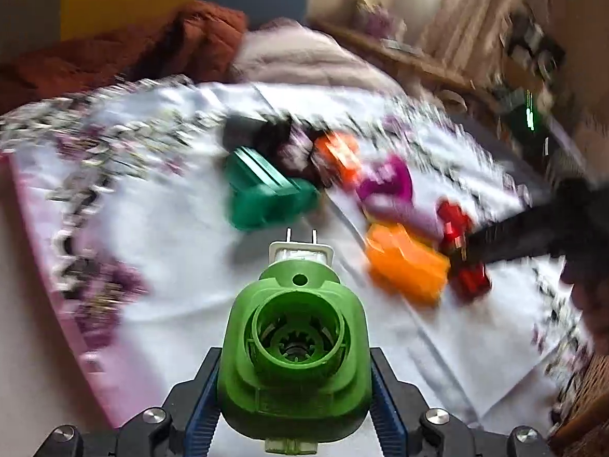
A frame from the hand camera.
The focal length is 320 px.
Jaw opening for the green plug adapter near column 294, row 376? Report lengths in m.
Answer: 0.048
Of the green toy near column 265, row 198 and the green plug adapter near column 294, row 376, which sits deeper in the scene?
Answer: green toy
